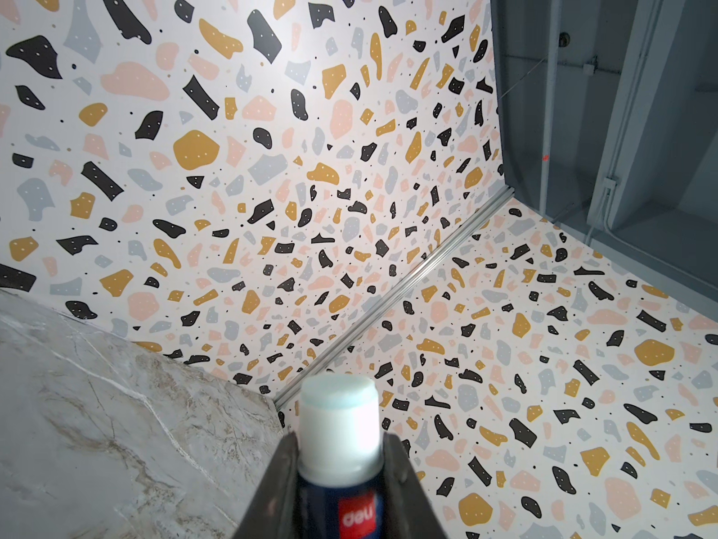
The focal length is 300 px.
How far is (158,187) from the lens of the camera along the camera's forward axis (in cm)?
47.5

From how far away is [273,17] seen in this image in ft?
1.479

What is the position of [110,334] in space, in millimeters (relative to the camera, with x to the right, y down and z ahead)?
(-454, 110, 523)

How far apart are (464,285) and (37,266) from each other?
917mm

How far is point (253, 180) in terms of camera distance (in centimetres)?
55.1

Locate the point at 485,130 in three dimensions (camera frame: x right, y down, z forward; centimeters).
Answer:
(32.1, -33.1, 81.0)

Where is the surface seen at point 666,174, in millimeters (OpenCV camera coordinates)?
(2314, -667, 2442)

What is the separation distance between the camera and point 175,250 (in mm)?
537

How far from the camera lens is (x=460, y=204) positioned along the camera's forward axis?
904mm

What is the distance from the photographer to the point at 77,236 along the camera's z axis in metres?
0.448

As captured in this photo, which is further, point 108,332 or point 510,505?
point 510,505

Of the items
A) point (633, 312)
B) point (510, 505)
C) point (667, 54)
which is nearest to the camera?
point (510, 505)

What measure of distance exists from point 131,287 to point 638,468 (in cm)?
100.1

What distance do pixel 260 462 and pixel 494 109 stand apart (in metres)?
0.953

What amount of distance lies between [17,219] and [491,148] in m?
0.981

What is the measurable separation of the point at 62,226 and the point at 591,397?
102.3 cm

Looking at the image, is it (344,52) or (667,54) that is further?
(667,54)

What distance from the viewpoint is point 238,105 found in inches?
18.93

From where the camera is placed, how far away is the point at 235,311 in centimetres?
67.3

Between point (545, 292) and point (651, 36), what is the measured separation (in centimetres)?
188.1

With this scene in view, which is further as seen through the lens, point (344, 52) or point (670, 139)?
point (670, 139)

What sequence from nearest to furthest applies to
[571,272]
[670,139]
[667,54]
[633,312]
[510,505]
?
[510,505], [633,312], [571,272], [667,54], [670,139]

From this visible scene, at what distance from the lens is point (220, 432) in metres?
0.585
